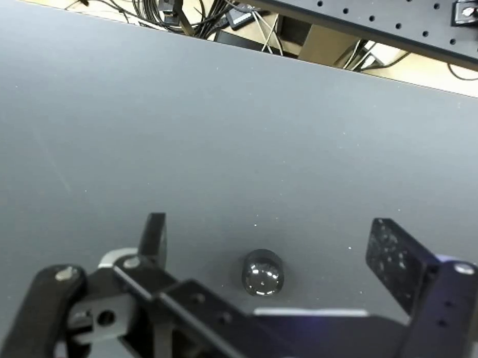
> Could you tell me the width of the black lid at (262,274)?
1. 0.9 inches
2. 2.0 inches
2.
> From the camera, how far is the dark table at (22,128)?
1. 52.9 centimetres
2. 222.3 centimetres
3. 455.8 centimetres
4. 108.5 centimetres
1.
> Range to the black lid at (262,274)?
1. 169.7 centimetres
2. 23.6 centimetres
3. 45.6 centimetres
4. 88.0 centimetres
3.
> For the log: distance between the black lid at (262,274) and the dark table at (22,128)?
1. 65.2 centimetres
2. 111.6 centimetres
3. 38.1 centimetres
3.
